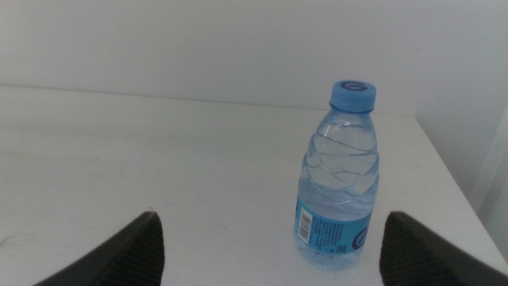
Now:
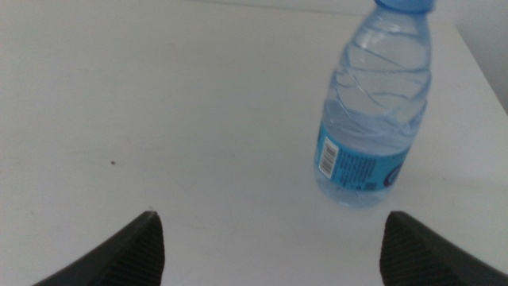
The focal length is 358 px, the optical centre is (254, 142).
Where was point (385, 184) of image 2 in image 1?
[354, 247]
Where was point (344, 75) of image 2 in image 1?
[311, 158]
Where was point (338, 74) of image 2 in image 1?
[307, 157]
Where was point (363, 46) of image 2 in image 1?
[325, 135]
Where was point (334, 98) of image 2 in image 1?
[306, 176]
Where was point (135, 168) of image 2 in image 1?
hidden
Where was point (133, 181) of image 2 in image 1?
hidden
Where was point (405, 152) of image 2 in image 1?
[366, 218]
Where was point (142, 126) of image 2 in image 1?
[144, 203]
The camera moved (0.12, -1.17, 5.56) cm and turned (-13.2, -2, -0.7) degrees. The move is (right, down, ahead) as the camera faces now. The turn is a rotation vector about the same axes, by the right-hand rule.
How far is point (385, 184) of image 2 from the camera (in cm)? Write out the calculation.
Same point in image 1: (354, 247)
Lens distortion: small
With the camera's turn undone = (354, 247) rotated by (13.2, 2, 0.7) degrees = (363, 164)
Disparity in x = 363 - 385 = -22 px
Pixels from centre = 363 - 254 = 109 px
Depth = (focal length * move right - pixels from centre * move ahead) / disparity = (358 * 0.12 - 109 * 5.56) / (-22) = (42.96 - 606.04) / (-22) = -563.08 / (-22) = 25.6 cm
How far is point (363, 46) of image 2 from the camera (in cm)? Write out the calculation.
Same point in image 1: (325, 135)
Lens distortion: small
With the camera's turn undone = (325, 135) rotated by (13.2, 2, 0.7) degrees = (341, 51)
Disparity in x = 341 - 363 = -22 px
Pixels from centre = 341 - 254 = 87 px
Depth = (focal length * move right - pixels from centre * move ahead) / disparity = (358 * 0.12 - 87 * 5.56) / (-22) = (42.96 - 483.72) / (-22) = -440.76 / (-22) = 20.0 cm
